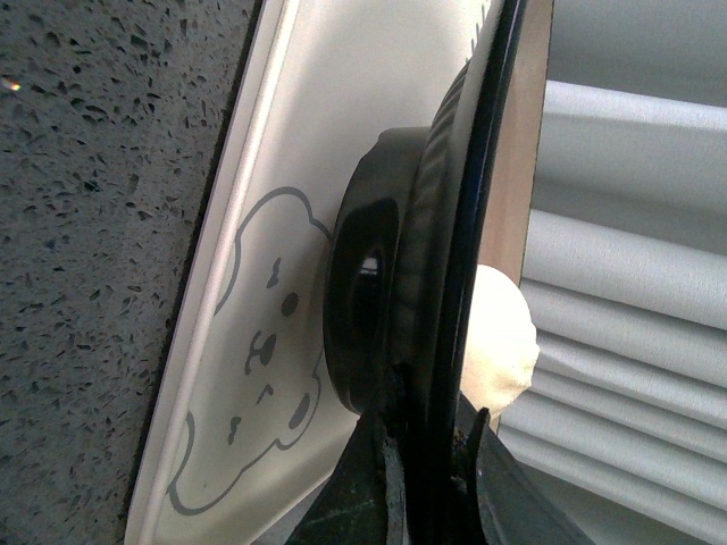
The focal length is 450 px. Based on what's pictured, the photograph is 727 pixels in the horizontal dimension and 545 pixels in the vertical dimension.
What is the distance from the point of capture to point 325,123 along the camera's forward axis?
0.484ft

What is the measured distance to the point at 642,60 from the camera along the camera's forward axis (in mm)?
381

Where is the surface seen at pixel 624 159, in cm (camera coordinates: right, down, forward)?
(20.8, -9.5, 35.9)

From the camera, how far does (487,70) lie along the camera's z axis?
0.069 meters

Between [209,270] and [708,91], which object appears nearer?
[209,270]

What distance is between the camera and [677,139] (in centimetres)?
33.1

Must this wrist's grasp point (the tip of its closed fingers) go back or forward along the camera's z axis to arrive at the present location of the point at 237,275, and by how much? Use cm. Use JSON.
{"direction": "forward", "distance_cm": 2.6}

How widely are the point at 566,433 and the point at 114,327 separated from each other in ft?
1.155

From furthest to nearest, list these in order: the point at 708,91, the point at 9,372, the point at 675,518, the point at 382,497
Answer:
the point at 708,91
the point at 675,518
the point at 9,372
the point at 382,497

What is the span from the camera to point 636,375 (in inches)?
13.26

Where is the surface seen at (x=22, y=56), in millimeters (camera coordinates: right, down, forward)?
(-54, -35, 71)

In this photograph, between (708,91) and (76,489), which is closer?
(76,489)

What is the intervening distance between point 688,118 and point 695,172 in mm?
41

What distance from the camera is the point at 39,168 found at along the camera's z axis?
0.078 meters

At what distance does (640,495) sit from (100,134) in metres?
0.404

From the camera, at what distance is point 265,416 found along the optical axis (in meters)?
0.169

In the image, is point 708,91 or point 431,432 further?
point 708,91

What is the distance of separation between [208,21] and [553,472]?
0.387 metres

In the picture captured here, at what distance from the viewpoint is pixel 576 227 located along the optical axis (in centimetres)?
37.2

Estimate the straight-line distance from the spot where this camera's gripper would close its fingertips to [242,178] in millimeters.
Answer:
60

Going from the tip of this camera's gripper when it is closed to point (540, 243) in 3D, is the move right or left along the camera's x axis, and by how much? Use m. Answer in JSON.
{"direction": "right", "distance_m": 0.137}

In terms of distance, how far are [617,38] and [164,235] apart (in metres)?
0.425

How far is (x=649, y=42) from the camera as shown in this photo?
37.3 centimetres

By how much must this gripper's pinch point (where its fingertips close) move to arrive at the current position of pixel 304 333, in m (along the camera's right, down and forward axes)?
(-0.031, -0.001, 0.077)

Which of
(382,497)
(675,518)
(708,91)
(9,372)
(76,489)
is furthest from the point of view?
(708,91)

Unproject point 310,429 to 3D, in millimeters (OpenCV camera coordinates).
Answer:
(-25, 72, 215)

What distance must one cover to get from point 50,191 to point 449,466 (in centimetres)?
8.4
